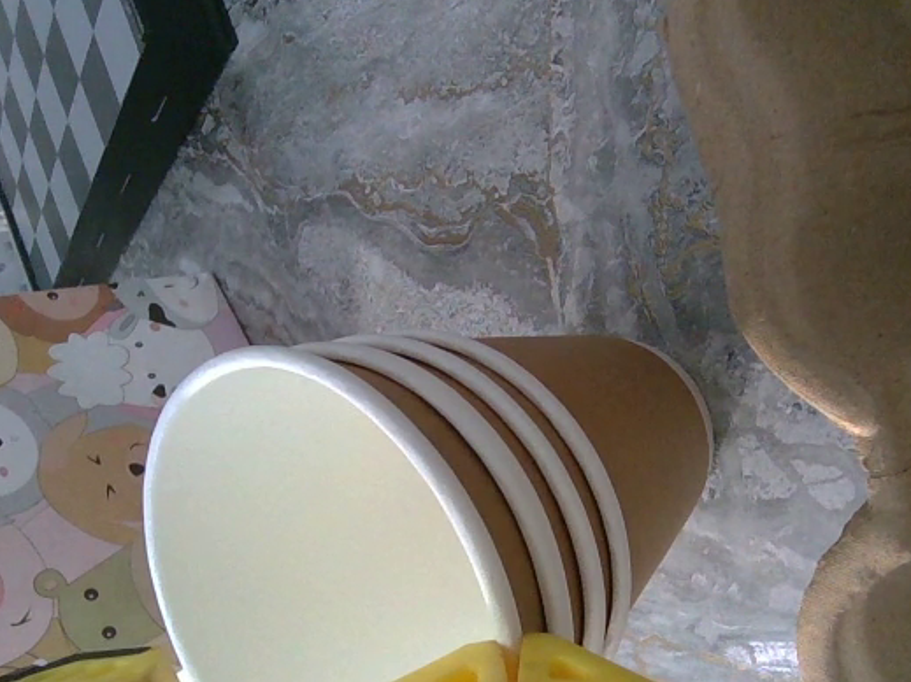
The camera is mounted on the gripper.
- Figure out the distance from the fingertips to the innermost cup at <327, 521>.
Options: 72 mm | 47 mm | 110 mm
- 72 mm
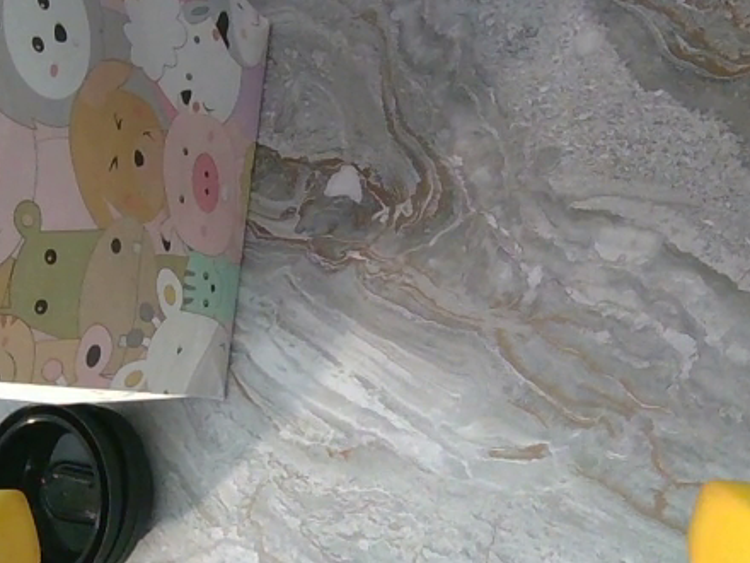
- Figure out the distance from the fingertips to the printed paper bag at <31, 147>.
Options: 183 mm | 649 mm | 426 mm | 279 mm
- 183 mm
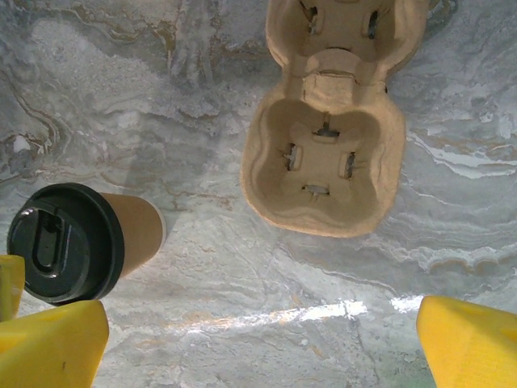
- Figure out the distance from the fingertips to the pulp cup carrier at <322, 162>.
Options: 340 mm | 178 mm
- 178 mm
